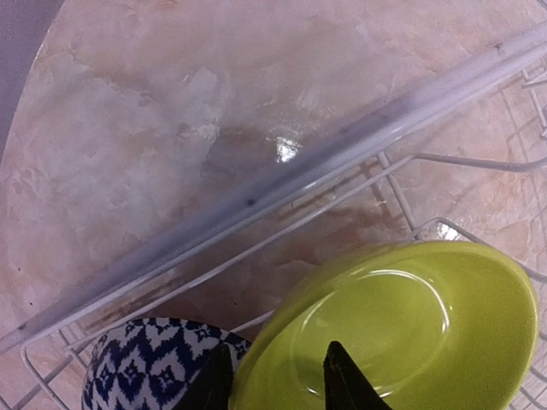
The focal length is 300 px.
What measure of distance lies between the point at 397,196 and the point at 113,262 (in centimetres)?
15.8

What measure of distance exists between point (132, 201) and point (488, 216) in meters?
0.21

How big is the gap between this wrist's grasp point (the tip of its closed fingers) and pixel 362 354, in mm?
60

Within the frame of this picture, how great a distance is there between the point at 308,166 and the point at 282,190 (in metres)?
0.02

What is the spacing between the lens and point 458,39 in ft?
0.46

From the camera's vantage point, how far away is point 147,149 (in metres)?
0.14

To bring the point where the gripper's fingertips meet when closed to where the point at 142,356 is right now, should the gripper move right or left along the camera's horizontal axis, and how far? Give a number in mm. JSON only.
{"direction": "left", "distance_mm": 54}

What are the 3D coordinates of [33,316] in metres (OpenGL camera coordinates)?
(-0.166, -0.077, -0.152)

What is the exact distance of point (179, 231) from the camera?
0.485 feet

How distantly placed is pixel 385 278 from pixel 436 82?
0.360 feet

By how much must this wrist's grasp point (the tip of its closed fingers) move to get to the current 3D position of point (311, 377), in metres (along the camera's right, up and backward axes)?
(0.016, -0.031, -0.032)

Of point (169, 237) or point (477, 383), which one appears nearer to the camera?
point (477, 383)

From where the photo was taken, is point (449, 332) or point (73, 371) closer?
point (449, 332)

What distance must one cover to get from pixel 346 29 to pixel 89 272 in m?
0.20

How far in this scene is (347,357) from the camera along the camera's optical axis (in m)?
0.08

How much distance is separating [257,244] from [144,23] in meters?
0.13

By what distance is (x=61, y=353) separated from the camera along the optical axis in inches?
6.15

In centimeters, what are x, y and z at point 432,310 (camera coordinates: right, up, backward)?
(7.5, -5.0, -12.4)

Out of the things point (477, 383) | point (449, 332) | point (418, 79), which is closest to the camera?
point (477, 383)

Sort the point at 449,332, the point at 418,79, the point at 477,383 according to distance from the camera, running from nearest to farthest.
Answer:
the point at 477,383 < the point at 449,332 < the point at 418,79

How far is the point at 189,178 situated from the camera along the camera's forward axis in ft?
0.47

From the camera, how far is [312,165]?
14.6 cm

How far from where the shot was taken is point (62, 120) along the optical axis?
13.7cm

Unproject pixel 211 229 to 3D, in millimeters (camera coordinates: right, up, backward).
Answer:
(-31, -12, -148)

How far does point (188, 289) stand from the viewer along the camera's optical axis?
152 millimetres

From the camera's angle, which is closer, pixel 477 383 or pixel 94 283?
pixel 477 383

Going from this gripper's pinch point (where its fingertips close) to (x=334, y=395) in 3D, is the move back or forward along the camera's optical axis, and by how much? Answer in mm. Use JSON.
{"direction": "back", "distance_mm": 17}
